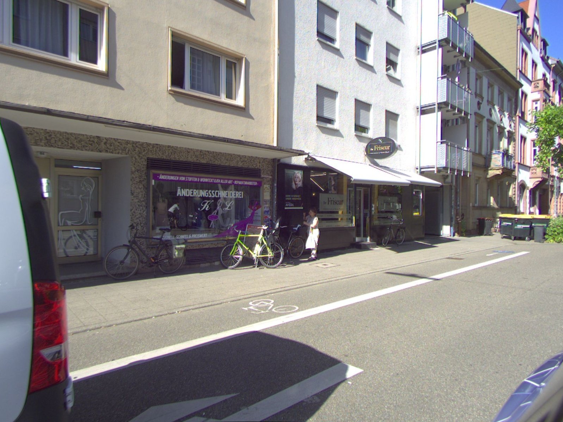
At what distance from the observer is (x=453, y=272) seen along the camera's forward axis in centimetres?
912

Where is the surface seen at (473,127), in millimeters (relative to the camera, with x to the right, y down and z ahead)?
(11482, -4835, 21945)

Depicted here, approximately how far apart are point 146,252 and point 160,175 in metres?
1.73

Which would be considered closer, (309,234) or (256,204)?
(256,204)

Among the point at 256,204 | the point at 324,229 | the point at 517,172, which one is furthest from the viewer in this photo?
the point at 517,172

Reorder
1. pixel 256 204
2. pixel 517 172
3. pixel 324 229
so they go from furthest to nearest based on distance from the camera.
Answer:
1. pixel 517 172
2. pixel 324 229
3. pixel 256 204

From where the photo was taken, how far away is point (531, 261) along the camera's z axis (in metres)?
11.0

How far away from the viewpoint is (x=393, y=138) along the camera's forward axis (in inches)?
609

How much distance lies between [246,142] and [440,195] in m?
15.4

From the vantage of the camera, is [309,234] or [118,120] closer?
[118,120]

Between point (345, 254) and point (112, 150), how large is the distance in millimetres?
7690

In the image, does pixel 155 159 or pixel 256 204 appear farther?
pixel 256 204

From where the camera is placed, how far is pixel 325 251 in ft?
39.8

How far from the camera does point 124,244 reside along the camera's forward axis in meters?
6.92

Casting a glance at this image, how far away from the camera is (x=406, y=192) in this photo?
1624cm

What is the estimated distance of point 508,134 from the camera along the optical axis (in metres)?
27.0

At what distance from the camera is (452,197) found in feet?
65.4

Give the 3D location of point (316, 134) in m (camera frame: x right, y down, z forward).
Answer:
(1.17, -2.46, 11.82)

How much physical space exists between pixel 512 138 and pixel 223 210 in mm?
27163

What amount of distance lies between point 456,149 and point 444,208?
453 cm

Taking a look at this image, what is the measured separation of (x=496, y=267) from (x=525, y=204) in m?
25.9

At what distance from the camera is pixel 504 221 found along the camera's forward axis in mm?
20385

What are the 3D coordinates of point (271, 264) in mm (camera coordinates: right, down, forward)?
(-277, 1320, 8985)
